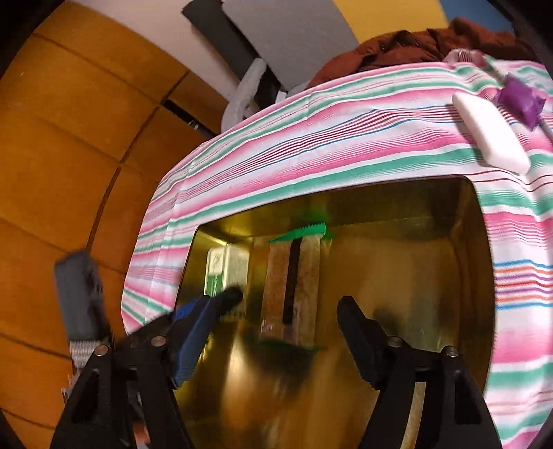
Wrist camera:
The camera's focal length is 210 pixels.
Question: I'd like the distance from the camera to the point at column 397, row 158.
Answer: The camera is 6.5 inches from the point at column 397, row 158.

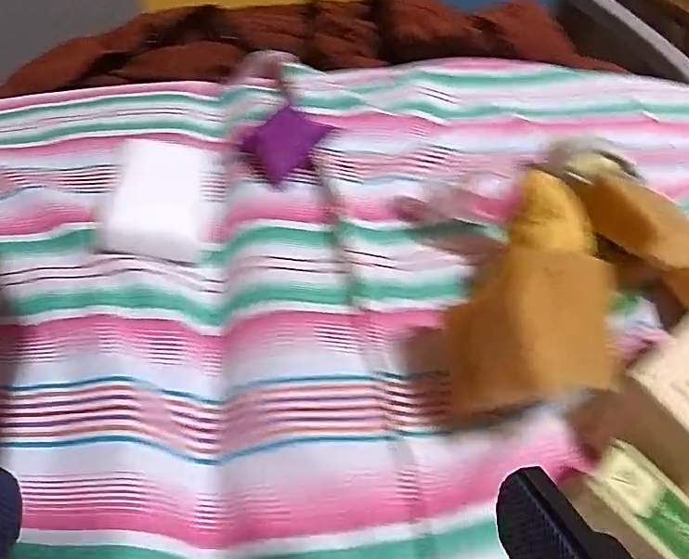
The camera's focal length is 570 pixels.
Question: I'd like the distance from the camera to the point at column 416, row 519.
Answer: The camera is 8.1 inches from the point at column 416, row 519.

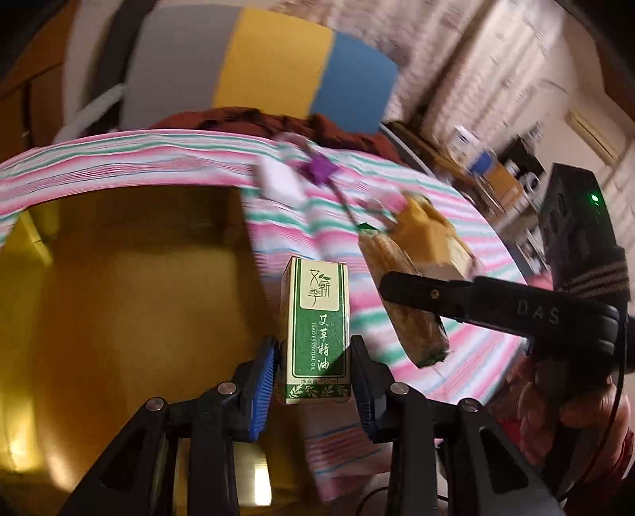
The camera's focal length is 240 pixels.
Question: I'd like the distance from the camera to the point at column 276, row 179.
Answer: The camera is 11.6 inches from the point at column 276, row 179.

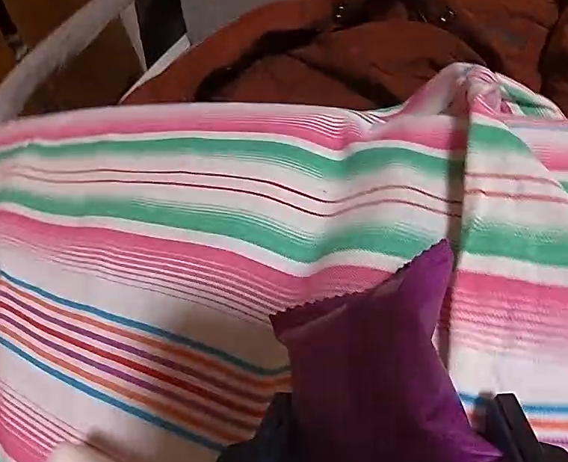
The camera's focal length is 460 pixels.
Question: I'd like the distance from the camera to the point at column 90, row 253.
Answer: The camera is 7.8 inches from the point at column 90, row 253.

